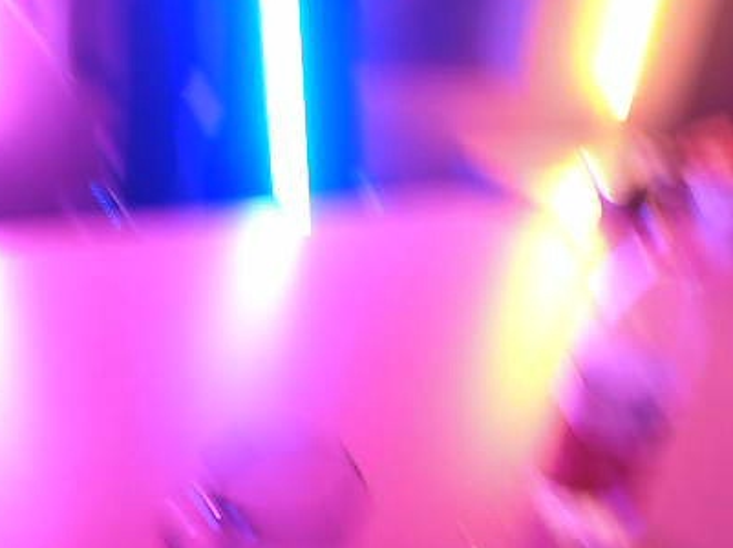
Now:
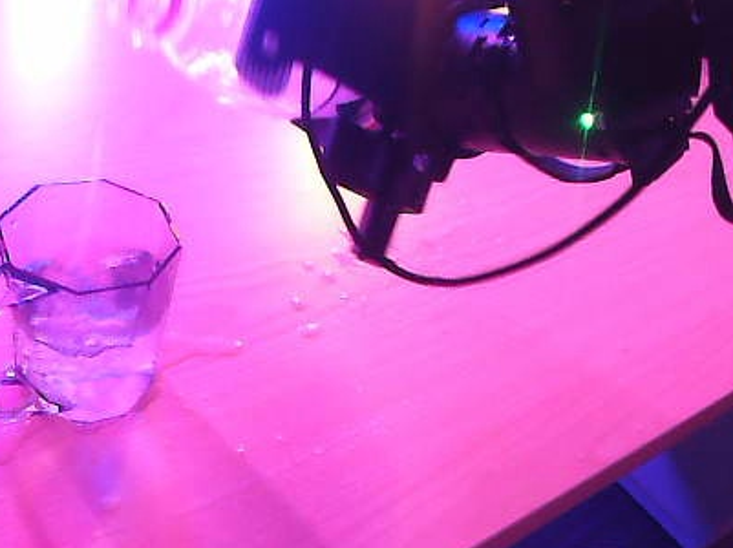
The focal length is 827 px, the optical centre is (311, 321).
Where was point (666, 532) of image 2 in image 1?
out of view
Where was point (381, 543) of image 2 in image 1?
out of view
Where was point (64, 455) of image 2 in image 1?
out of view
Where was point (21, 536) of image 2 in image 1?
out of view
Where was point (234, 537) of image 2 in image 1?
out of view
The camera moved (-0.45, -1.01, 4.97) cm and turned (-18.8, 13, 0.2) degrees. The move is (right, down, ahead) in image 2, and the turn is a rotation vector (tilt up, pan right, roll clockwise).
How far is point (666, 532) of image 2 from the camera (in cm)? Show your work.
Match in image 1: out of view, so can't triangulate
Estimated depth ≈ 155.9 cm
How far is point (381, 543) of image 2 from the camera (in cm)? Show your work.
Match in image 1: out of view, so can't triangulate
Estimated depth ≈ 41.6 cm
